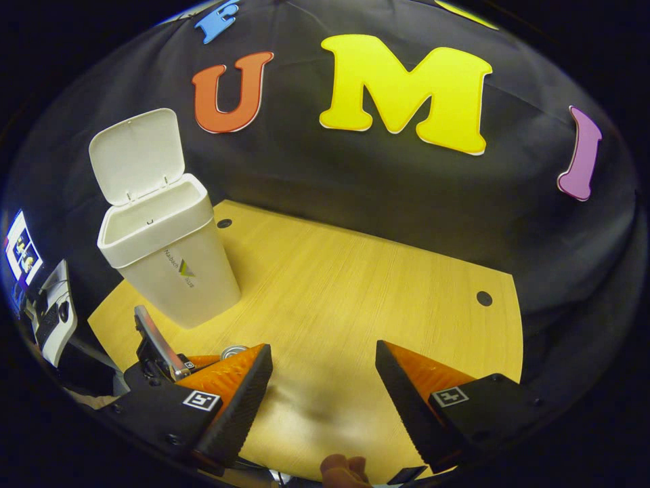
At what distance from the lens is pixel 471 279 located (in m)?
0.47

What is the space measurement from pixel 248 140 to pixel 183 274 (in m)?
0.42

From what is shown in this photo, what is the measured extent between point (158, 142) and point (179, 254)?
256mm

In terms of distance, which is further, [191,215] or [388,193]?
[388,193]

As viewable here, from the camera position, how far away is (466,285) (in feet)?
1.50

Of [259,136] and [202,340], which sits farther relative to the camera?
[259,136]

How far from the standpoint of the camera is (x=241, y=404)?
7.0 cm

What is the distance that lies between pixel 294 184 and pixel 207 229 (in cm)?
31.9

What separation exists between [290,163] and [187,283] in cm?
39.0

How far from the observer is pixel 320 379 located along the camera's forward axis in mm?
308

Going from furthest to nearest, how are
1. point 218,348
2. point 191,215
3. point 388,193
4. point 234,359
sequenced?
1. point 388,193
2. point 218,348
3. point 191,215
4. point 234,359

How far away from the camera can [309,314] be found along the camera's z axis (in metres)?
0.41

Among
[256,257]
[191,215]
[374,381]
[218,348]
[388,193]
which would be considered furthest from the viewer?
[256,257]

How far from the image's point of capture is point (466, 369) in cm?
29.2

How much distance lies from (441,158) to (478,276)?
1.191 feet

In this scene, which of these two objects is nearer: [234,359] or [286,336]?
[234,359]

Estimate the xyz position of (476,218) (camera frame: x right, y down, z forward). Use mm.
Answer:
(354, -70, 416)

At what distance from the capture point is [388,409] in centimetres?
25.3

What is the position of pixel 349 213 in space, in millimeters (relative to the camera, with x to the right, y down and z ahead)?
(62, -91, 554)

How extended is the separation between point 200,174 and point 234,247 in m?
0.36

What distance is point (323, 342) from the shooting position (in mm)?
365

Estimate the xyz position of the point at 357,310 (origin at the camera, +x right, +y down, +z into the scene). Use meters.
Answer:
(0.066, 0.154, 0.419)

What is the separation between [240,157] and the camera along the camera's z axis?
1.762 ft
